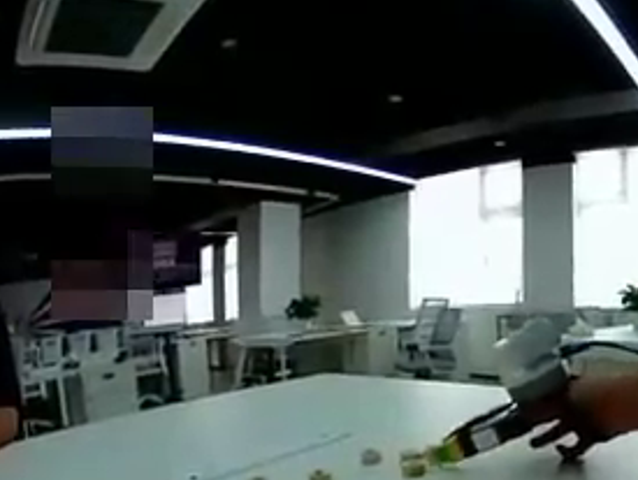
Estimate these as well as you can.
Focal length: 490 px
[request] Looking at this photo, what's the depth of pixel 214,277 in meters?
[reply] around 7.19 m
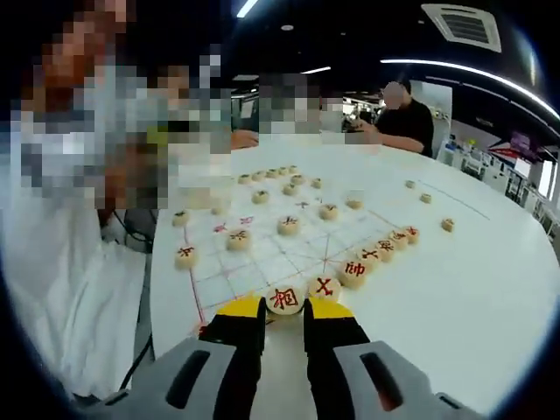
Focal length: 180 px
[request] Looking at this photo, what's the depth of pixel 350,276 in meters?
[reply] around 0.14 m
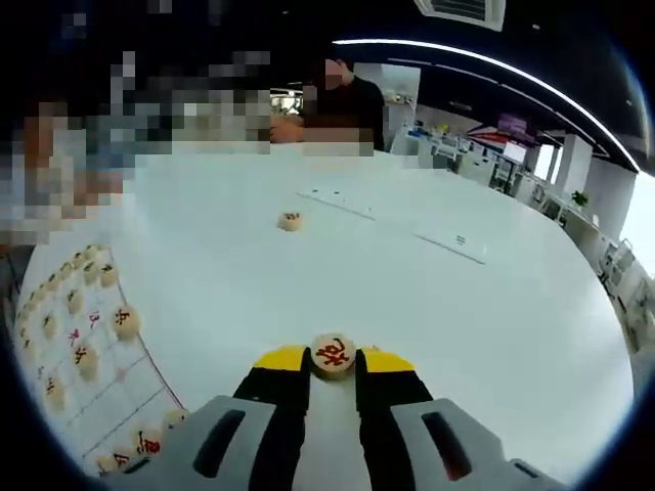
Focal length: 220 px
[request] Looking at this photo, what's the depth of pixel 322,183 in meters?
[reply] around 0.38 m
